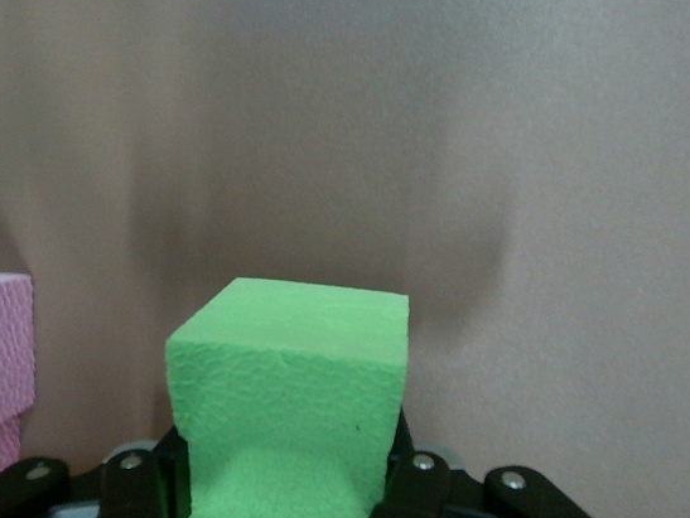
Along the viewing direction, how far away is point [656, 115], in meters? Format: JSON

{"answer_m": 0.169}

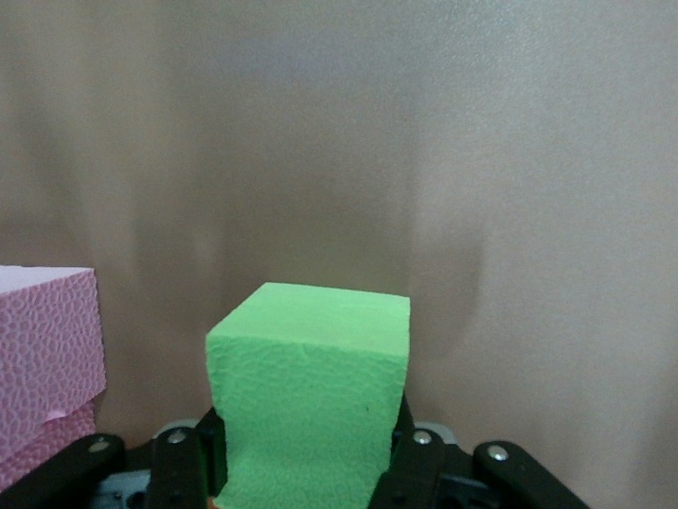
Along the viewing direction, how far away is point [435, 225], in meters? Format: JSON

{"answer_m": 0.163}

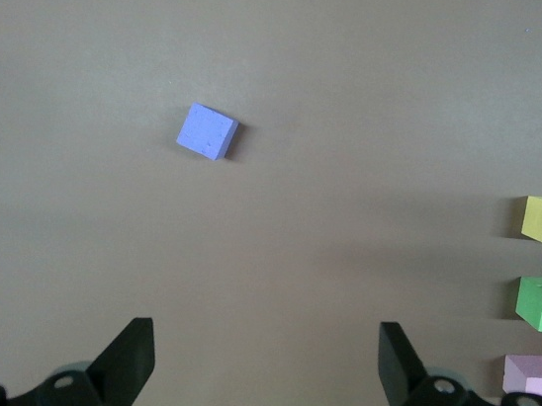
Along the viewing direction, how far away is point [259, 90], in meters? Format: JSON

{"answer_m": 0.565}

